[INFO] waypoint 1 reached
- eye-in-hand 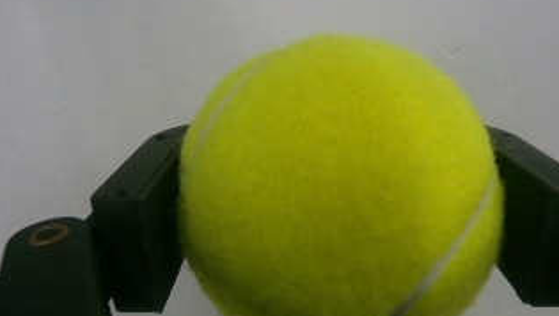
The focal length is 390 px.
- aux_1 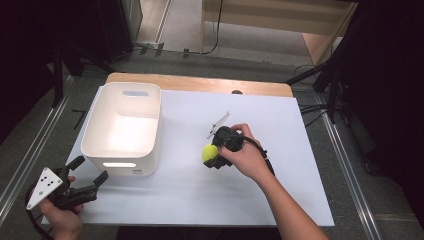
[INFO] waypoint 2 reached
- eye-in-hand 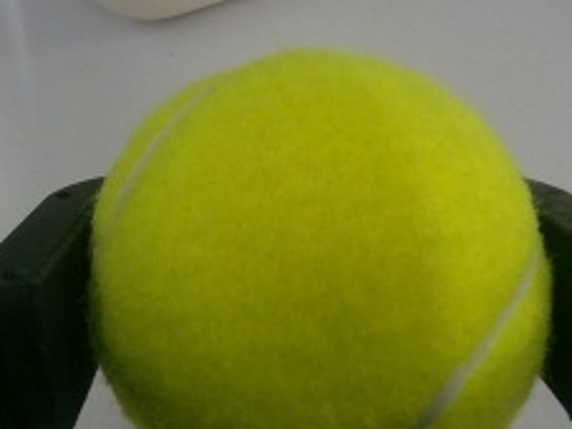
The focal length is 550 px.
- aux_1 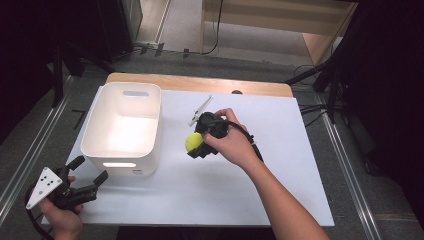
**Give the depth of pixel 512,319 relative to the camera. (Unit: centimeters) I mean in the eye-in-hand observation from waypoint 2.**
7.0 centimeters.

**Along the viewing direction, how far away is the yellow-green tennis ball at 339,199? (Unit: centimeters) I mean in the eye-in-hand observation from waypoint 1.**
6.4 centimeters.

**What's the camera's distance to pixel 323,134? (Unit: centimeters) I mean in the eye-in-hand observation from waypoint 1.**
6.7 centimeters.

